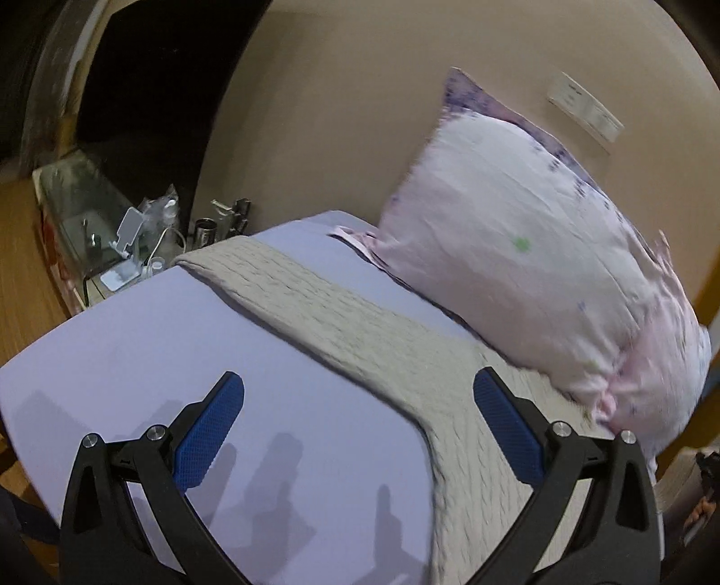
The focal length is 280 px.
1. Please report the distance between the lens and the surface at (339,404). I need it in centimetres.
18.5 cm
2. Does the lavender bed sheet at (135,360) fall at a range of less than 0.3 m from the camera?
yes
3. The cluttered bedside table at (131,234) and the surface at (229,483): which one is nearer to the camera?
the surface at (229,483)
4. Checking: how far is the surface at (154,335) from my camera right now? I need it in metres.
0.152 m
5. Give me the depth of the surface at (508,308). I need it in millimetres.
322 mm
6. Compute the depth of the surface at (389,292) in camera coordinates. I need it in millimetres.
334 mm
